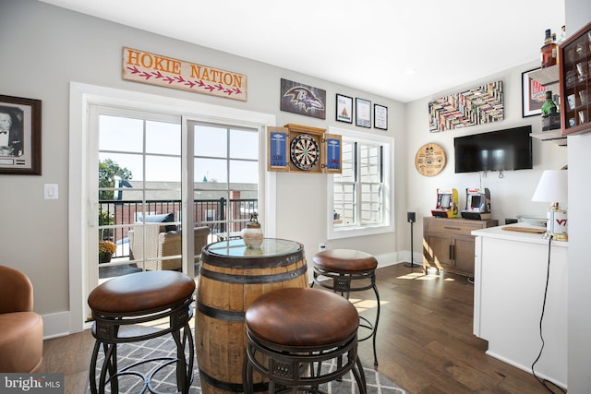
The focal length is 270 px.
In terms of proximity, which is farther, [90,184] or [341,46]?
[341,46]

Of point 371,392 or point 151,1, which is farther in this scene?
point 151,1

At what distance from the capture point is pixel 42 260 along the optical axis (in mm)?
2203

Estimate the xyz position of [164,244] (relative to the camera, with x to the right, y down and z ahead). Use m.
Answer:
(-1.32, 0.48, 2.75)

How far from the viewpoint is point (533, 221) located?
244 centimetres

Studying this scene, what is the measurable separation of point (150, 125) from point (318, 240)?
240cm

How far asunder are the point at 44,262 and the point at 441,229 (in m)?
4.41

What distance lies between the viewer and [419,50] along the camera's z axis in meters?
3.00

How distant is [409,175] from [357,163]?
109cm

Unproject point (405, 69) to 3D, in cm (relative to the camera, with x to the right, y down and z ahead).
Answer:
(141, -163, 347)

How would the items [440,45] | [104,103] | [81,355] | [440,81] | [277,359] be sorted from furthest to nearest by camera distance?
1. [440,81]
2. [440,45]
3. [104,103]
4. [81,355]
5. [277,359]

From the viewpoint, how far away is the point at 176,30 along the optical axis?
8.51 feet

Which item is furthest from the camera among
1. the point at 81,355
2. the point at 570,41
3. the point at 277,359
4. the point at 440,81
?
the point at 440,81

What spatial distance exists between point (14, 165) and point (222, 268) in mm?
2075

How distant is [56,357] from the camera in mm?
1938

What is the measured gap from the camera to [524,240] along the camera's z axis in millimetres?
1807

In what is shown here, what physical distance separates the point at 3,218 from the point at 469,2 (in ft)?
13.3

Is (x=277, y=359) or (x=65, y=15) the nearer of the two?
(x=277, y=359)

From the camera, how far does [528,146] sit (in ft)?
10.8

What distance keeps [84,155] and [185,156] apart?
32.9 inches

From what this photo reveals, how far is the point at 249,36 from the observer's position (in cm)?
272

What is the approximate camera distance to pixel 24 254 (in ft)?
7.02

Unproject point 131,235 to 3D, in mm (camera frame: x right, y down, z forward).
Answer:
(-1576, 373, 2609)
